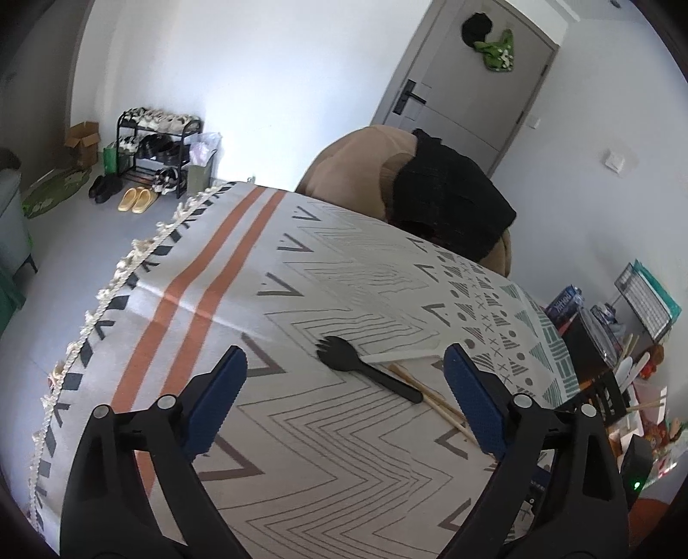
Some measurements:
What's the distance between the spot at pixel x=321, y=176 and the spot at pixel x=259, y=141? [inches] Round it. 49 inches
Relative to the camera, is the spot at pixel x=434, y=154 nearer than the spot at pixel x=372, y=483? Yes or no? no
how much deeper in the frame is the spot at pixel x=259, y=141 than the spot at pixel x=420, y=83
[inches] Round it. 11 inches
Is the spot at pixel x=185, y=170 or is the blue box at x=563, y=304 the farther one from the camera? the spot at pixel x=185, y=170
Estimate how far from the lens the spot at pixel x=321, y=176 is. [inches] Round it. 19 inches
